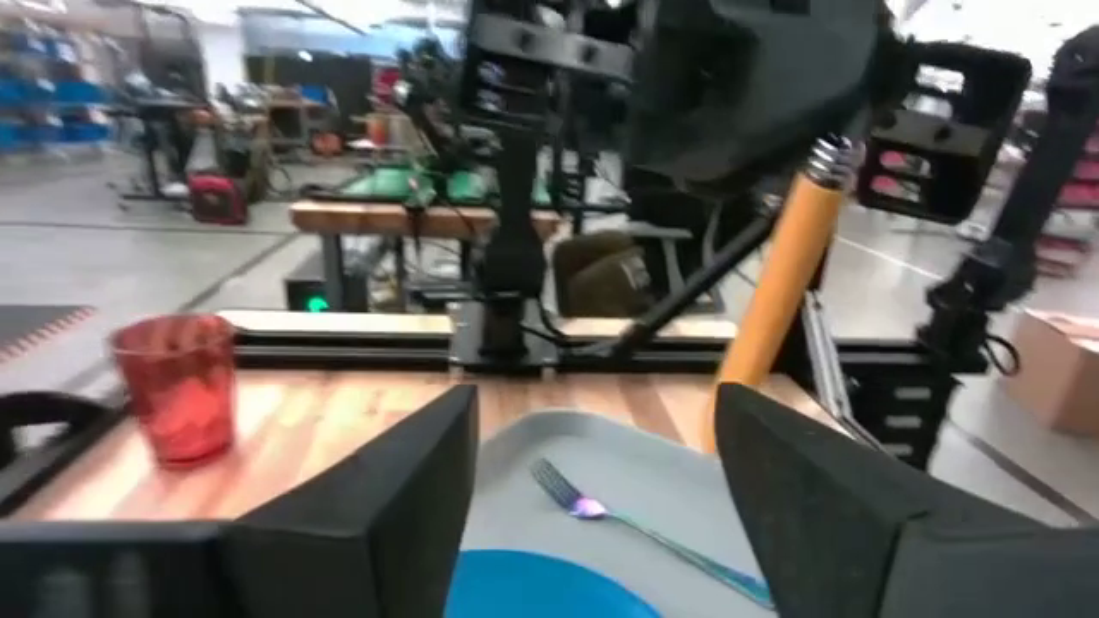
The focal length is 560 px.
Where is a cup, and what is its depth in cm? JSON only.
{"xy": [174, 349], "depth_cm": 48.4}
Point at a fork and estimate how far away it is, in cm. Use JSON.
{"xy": [581, 505], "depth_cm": 45.2}
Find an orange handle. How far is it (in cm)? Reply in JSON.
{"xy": [802, 260], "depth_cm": 18.5}
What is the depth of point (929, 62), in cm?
18.1
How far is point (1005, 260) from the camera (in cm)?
68.4
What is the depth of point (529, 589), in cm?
35.2
